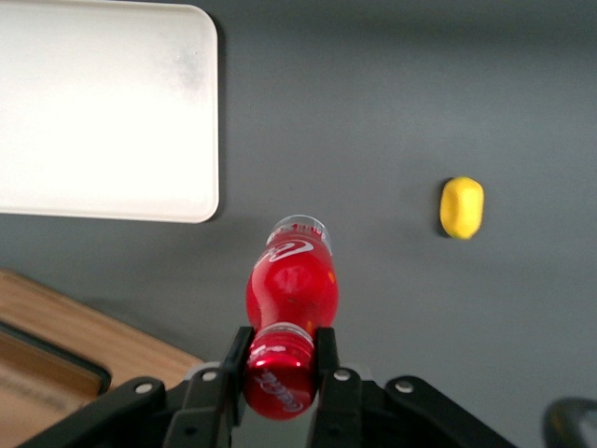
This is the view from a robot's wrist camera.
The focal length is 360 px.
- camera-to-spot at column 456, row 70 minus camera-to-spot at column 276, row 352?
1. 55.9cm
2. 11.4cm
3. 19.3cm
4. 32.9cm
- 4
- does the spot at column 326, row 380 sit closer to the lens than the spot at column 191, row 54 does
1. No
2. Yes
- 2
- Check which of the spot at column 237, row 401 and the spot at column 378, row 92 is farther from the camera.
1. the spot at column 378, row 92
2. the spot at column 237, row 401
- 1
